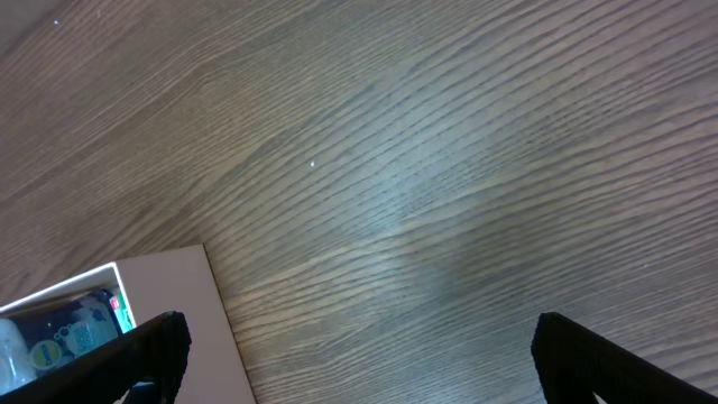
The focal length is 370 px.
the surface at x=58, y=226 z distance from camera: 40.9 centimeters.
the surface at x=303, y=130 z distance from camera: 33.6 centimeters.
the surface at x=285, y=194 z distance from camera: 34.1 centimeters.
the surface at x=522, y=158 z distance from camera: 29.2 centimeters.
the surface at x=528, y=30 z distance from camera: 28.9 centimeters.
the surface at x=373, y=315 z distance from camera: 32.3 centimeters.
